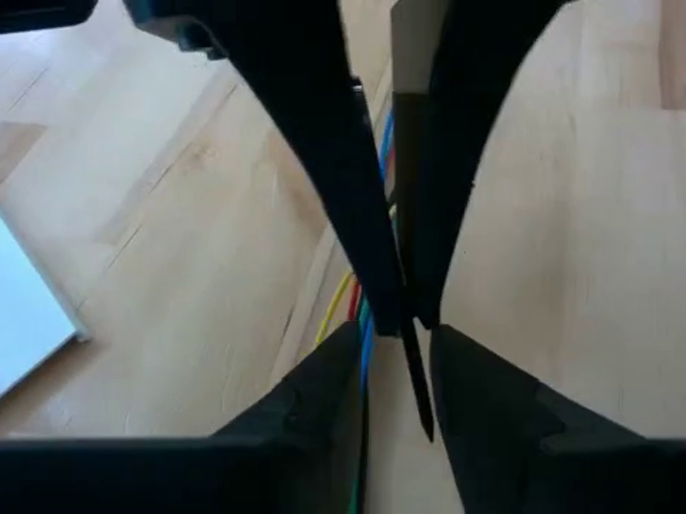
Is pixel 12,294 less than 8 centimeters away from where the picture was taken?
No.

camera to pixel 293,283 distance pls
18.1 centimeters.

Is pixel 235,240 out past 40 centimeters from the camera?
No.

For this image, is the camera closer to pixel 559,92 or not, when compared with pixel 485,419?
No.

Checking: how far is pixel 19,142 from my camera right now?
26.4 centimeters.

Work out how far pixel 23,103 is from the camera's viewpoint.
28.6 centimeters.

